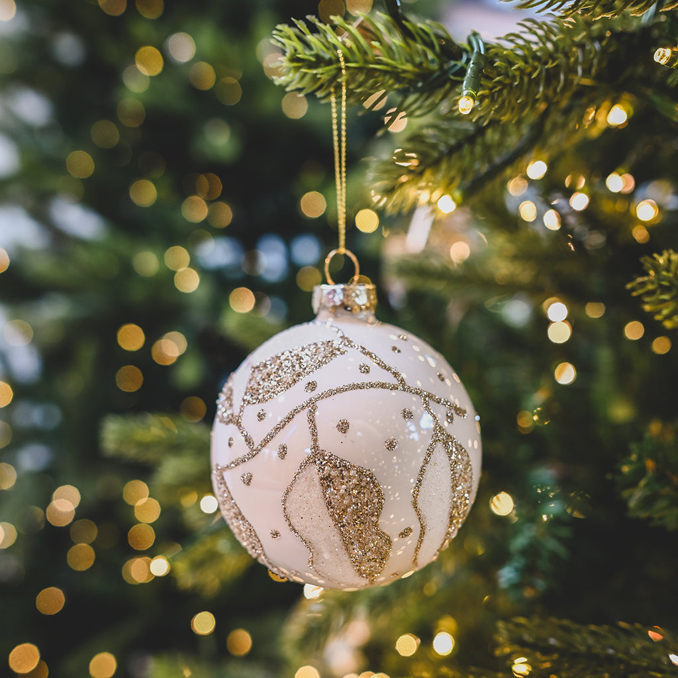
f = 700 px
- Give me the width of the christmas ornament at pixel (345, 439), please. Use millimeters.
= 71
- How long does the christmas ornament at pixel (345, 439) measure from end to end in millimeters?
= 143
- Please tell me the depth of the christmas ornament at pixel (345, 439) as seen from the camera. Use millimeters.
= 183
